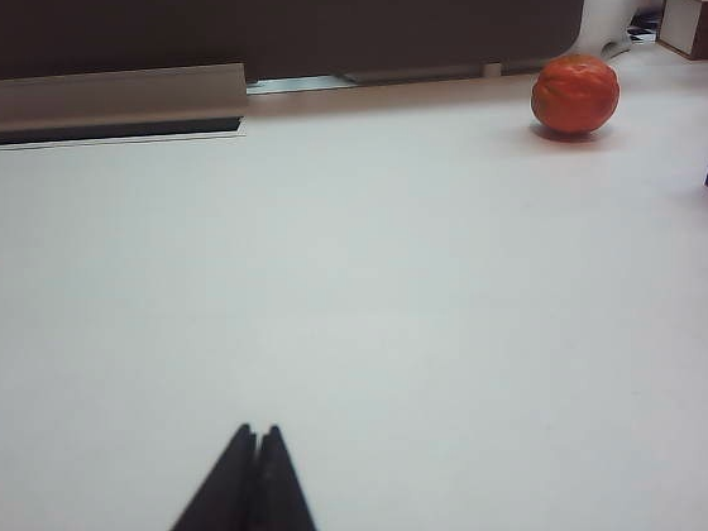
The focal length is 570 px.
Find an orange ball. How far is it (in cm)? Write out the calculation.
Position in the image: (575, 91)
Endpoints: (575, 54), (575, 133)
Size in pixels = 133 − 54 = 79 px
Real size ≈ 7.3 cm
Depth = focal length × real size / size in pixels = 570 × 7.3 / 79 = 52.7 cm
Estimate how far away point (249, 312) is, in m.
0.37
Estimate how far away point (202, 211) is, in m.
0.50
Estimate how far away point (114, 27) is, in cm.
73.1
